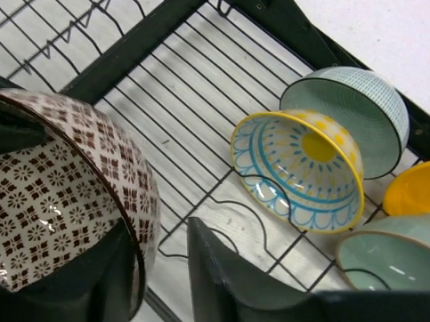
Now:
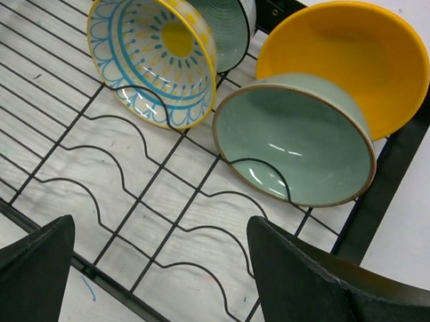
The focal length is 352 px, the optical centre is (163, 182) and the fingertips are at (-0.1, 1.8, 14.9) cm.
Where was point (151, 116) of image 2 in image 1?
[273, 206]
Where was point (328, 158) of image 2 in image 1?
out of view
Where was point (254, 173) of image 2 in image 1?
[363, 282]
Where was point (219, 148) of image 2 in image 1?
[337, 256]
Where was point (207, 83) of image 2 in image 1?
[341, 196]
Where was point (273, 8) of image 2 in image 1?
[418, 128]
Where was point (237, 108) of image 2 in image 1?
[370, 240]
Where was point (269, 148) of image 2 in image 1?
[388, 268]
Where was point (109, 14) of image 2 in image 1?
[260, 121]
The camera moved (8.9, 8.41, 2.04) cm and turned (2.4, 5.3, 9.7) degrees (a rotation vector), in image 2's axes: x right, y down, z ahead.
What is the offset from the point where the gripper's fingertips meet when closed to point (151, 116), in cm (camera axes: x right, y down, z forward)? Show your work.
Match in image 1: (273, 206)
Lens distortion: small
With the camera's turn undone = (273, 206) rotated by (-2.4, -5.3, -9.7) degrees = (242, 204)
Parallax in x = 242 − 151 = 91 px
Pixels from centre = 242 − 163 = 79 px
Depth = (focal length × move right − pixels from centre × move ahead) ÷ parallax = (352 × 8.9 − 79 × 2.04) ÷ 91 = (3132.8 − 161.16) ÷ 91 = 2971.64 ÷ 91 = 32.7 cm
Right of the camera = (x − centre x) × depth ÷ focal length = (151 − 163) × 32.7 ÷ 352 = -1.1 cm
Down from the camera = (y − centre y) × depth ÷ focal length = (116 − 182) × 32.7 ÷ 352 = -6.1 cm
Offset = (right, down, depth) − fingertips = (-1.1, -6.1, 32.7) − (-0.1, 1.8, 14.9) = (-1.0, -7.9, 17.8) cm
If I closed now, would that point be between the fingertips? no
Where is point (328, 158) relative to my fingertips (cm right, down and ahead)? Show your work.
Match in image 1: out of view, so can't triangulate
Estimated depth ≈ 27.1 cm
Right of the camera = (x − centre x) × depth ÷ focal length = (328 − 163) × 27.1 ÷ 352 = 12.7 cm
Down from the camera = (y − centre y) × depth ÷ focal length = (158 − 182) × 27.1 ÷ 352 = -1.8 cm
Offset = (right, down, depth) − fingertips = (12.7, -1.8, 27.1) − (-0.1, 1.8, 14.9) = (12.8, -3.6, 12.2) cm
If I closed now, would that point be between the fingertips? no
